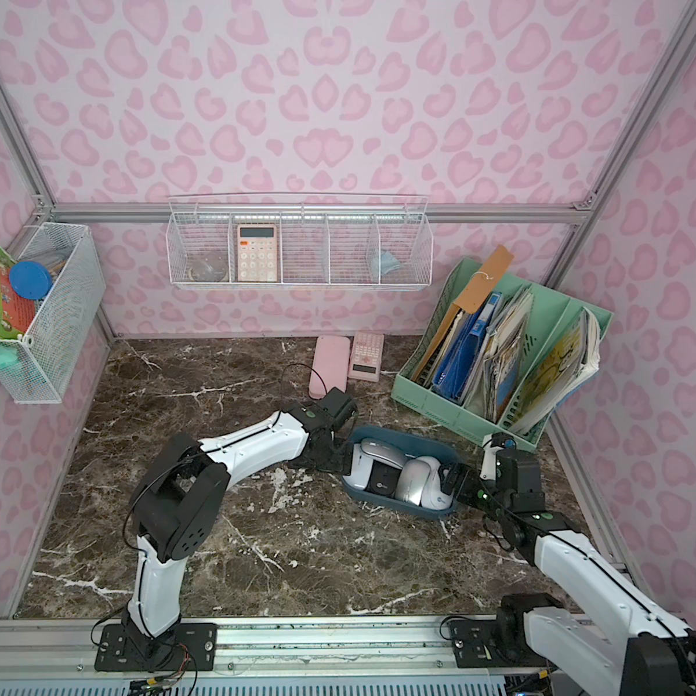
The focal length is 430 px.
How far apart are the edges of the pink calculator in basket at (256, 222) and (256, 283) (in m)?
0.133
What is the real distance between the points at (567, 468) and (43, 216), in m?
1.273
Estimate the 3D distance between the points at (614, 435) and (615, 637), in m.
0.607
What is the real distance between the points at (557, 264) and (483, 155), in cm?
36.2
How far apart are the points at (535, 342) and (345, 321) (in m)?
0.480
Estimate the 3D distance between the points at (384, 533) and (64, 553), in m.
0.638
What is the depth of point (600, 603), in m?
0.493
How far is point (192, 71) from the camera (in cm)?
78.7
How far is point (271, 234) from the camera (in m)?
0.953
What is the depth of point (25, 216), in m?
0.904
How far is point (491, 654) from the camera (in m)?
0.733
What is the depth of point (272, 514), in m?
0.905
